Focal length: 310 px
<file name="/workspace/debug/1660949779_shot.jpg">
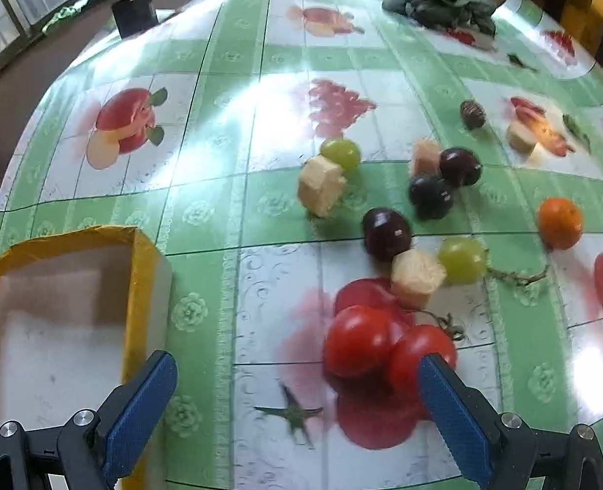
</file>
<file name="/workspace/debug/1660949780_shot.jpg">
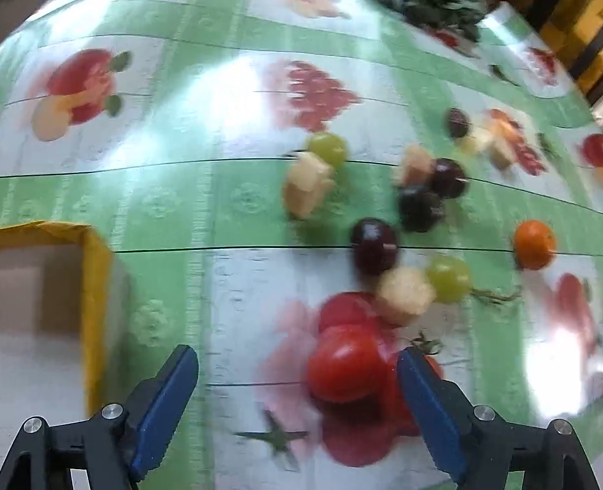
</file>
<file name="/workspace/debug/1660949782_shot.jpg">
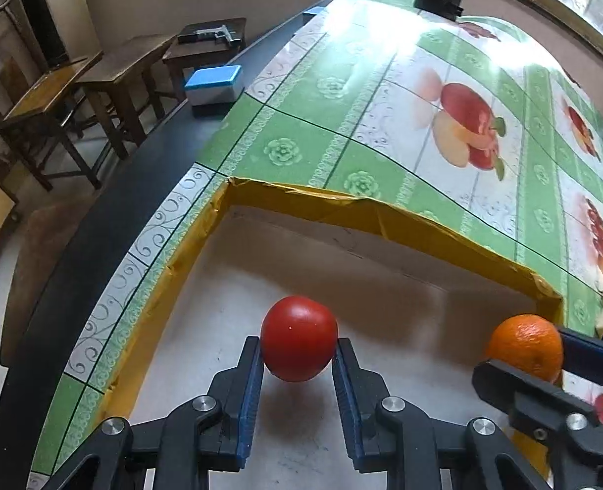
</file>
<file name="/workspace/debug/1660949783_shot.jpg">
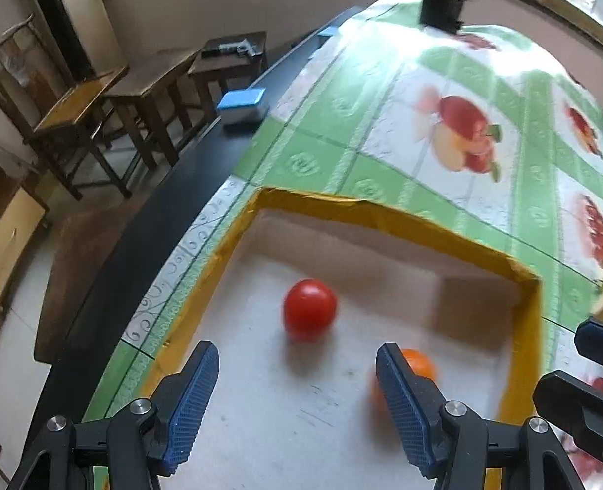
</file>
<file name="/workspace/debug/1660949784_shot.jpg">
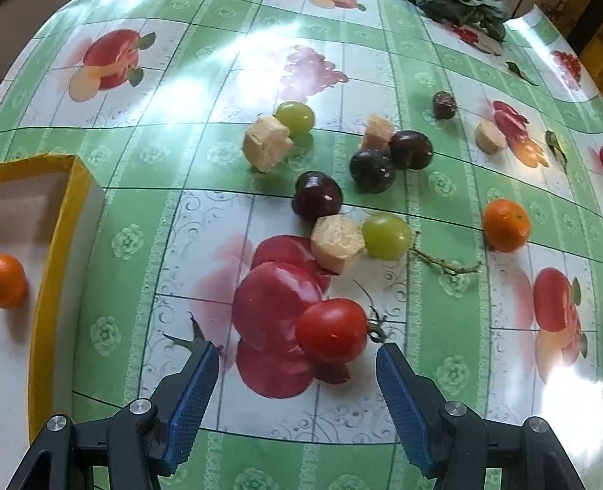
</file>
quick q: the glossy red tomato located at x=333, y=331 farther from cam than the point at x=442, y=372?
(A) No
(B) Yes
(A)
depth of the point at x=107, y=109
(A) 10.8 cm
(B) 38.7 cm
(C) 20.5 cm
(C)
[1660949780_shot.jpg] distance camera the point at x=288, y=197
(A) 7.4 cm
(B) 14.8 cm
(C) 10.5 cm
(B)
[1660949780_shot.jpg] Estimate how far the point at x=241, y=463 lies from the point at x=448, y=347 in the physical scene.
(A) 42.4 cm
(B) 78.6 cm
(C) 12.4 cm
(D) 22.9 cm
(C)
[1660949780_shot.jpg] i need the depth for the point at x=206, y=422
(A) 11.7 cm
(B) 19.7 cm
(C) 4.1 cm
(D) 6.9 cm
(A)
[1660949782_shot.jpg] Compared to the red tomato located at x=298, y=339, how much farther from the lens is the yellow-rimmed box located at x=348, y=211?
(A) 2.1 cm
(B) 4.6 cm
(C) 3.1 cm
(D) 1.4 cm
(C)
